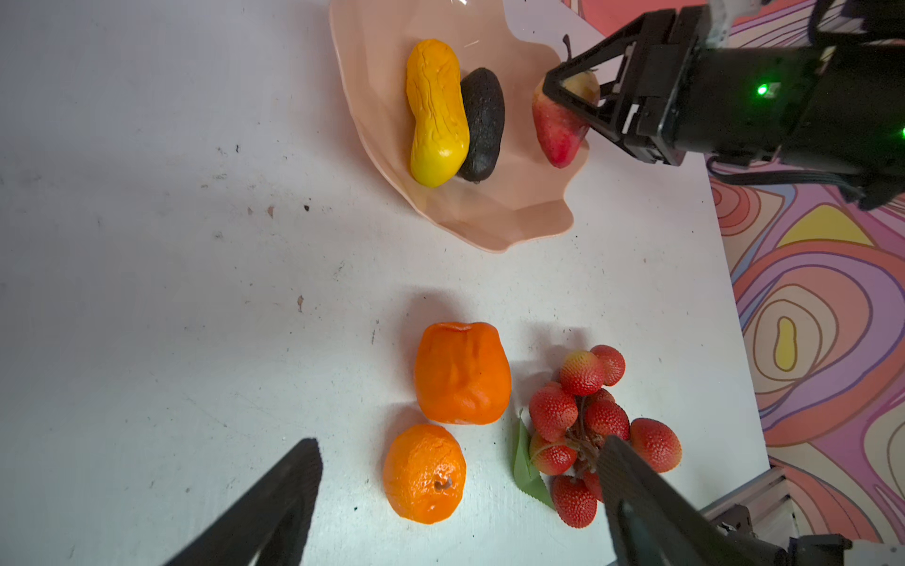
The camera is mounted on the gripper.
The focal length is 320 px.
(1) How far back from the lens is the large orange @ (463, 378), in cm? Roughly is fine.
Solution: 20 centimeters
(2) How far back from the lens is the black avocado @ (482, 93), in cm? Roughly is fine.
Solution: 28 centimeters
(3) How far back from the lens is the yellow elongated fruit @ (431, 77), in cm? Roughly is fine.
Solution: 25 centimeters
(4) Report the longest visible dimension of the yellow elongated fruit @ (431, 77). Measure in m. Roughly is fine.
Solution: 0.11 meters
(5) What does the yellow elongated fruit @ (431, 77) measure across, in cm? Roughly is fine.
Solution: 4 centimeters
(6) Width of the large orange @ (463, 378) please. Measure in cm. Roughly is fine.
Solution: 7 centimeters
